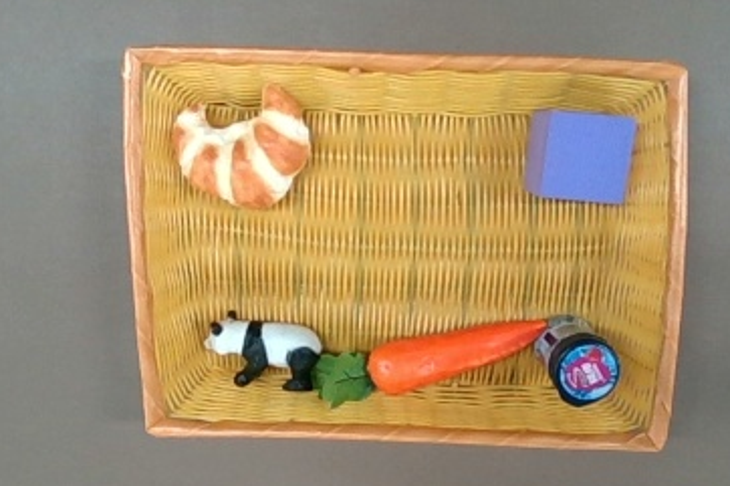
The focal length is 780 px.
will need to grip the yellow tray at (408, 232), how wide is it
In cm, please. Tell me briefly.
The physical width of the yellow tray at (408, 232) comes out to 27.8 cm.
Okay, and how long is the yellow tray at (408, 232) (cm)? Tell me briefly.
The overall length of the yellow tray at (408, 232) works out to 39.5 cm.
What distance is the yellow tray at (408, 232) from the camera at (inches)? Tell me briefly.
Seen from the camera, the yellow tray at (408, 232) lies at a depth of 24.4 in.
